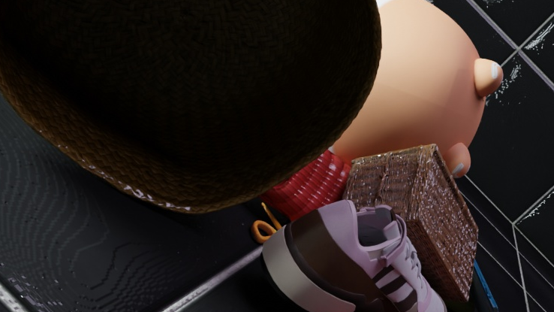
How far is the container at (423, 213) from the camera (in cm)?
86.0
